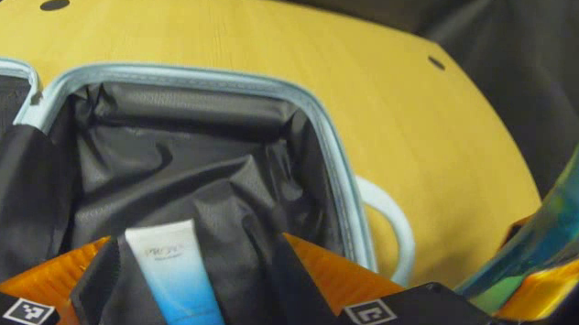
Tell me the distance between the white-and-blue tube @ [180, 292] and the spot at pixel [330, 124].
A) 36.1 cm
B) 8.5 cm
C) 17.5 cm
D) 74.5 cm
C
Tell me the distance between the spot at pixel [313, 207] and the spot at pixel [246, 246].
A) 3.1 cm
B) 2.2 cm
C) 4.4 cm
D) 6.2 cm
D
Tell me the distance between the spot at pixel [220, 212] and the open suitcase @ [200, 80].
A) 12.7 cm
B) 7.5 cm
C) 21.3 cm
A
